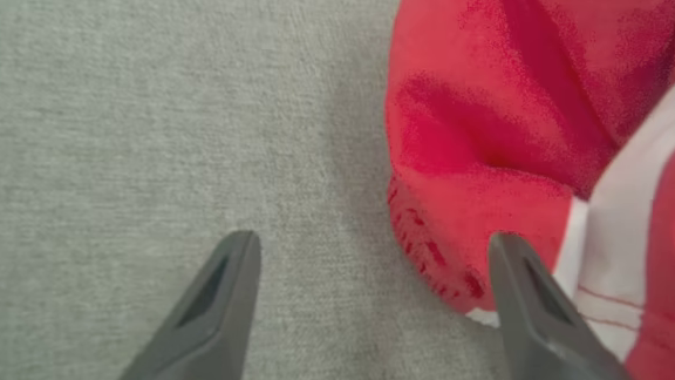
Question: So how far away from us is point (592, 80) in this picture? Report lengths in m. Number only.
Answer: 0.122

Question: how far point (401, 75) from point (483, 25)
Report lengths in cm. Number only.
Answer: 2.2

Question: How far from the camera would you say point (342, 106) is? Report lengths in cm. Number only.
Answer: 17.3

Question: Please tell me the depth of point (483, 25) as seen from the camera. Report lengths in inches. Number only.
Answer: 5.2

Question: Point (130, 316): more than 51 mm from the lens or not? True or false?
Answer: true

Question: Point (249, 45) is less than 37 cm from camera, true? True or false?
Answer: true

